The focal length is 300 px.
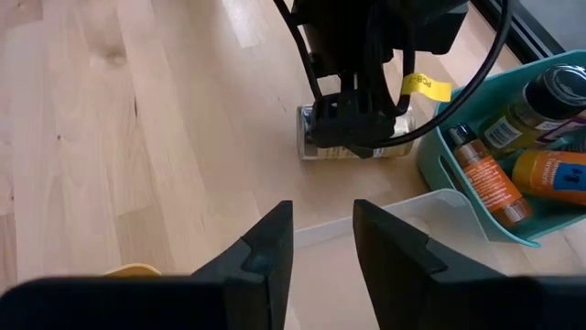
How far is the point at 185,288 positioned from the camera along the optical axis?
36 millimetres

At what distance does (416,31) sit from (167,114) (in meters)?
0.273

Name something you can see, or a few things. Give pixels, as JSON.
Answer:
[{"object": "clear bin", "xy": [430, 206]}]

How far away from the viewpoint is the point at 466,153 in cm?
29.3

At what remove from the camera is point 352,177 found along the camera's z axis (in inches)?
12.84

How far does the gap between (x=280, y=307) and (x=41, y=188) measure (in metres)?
0.353

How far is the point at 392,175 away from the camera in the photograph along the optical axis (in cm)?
32.8

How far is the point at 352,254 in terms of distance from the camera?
0.974ft

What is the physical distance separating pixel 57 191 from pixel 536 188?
48.8 cm

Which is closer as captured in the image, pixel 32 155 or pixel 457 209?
pixel 457 209

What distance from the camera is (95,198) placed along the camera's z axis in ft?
1.021

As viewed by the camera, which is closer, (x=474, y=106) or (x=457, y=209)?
(x=457, y=209)

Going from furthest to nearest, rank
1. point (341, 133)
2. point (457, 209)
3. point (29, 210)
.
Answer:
point (29, 210) → point (457, 209) → point (341, 133)

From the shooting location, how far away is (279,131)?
34.4 cm

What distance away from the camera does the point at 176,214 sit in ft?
1.006

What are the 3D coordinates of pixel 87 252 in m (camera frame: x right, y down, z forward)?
(-0.200, 0.087, 0.292)

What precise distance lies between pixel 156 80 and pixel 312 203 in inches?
9.51

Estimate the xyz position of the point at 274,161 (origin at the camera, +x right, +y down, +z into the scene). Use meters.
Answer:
(-0.019, -0.003, 0.331)
